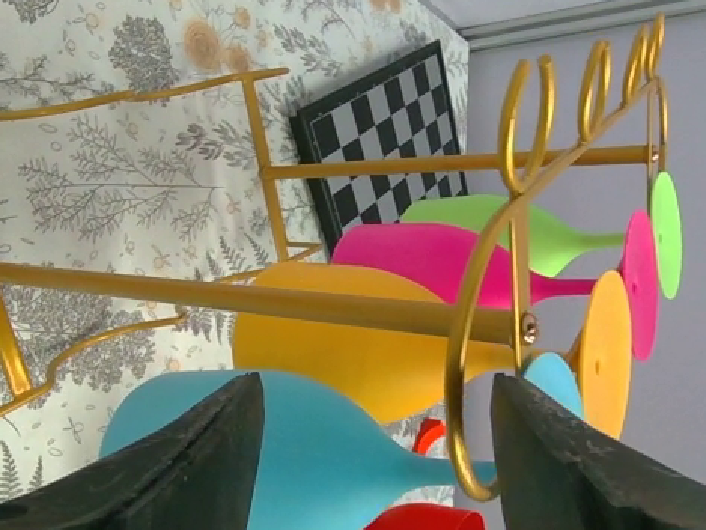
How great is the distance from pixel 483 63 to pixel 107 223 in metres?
0.672

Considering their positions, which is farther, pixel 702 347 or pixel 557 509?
pixel 702 347

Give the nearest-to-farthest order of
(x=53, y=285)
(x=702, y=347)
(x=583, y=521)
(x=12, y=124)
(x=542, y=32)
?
1. (x=583, y=521)
2. (x=53, y=285)
3. (x=12, y=124)
4. (x=702, y=347)
5. (x=542, y=32)

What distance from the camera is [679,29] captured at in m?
0.810

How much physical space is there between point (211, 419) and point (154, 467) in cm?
2.1

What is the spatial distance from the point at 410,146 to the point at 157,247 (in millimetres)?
372

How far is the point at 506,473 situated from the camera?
0.419ft

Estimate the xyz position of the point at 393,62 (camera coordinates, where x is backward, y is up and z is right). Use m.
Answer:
(-0.731, 0.223, 0.046)

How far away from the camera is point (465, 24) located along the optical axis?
0.937 meters

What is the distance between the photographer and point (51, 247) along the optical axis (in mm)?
422

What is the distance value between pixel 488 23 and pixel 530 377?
33.15 inches

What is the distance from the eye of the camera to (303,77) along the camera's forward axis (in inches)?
24.88

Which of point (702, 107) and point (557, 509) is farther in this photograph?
point (702, 107)

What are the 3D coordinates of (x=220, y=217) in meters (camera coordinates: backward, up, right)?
(-0.543, 0.038, -0.108)

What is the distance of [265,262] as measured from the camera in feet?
1.931

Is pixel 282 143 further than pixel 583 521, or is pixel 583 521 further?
pixel 282 143

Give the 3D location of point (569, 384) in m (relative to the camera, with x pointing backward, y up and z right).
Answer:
(-0.211, -0.040, 0.073)

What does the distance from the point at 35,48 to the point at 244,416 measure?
0.376 meters

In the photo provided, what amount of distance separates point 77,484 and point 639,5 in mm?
915

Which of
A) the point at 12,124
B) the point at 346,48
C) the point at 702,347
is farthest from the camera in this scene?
the point at 702,347

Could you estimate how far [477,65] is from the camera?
96.0cm

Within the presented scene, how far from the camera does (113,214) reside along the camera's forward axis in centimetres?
45.9

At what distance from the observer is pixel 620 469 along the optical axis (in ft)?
0.276
